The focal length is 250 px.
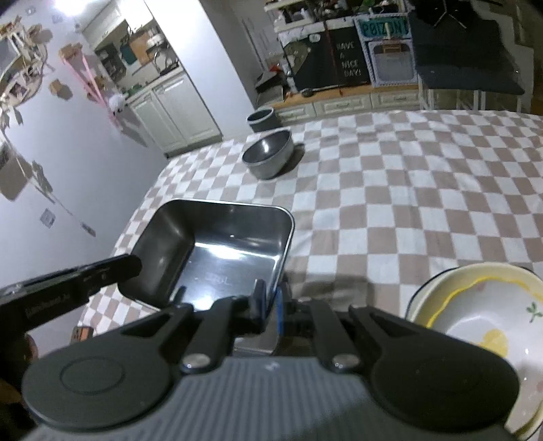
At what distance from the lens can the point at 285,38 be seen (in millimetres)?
1507

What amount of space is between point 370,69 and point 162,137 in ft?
7.13

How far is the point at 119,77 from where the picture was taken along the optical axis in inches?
90.05

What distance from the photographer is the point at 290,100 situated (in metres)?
1.89

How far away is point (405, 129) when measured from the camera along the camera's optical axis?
0.40m

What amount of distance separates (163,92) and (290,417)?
2597 millimetres

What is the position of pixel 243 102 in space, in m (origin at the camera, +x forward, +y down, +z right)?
(1.954, -1.094, -0.237)

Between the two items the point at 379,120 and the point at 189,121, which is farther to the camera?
the point at 189,121

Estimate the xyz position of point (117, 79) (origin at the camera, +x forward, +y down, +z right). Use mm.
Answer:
(2301, -1893, -1924)

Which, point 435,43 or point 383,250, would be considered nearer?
point 383,250

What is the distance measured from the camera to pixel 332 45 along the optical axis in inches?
56.93

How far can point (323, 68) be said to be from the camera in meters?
1.63

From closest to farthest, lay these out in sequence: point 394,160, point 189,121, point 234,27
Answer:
point 394,160
point 234,27
point 189,121

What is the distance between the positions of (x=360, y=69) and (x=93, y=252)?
6.624 feet

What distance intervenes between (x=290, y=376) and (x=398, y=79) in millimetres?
2046

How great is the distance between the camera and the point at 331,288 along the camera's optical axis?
0.28m

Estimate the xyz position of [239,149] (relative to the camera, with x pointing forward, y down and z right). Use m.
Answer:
(0.575, -0.191, -0.076)

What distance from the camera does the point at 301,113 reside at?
192.1 centimetres

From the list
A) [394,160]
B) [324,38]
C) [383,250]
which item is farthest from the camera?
[324,38]

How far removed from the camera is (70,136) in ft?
2.37

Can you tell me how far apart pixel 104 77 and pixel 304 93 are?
150.0 centimetres

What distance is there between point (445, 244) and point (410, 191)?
100 millimetres
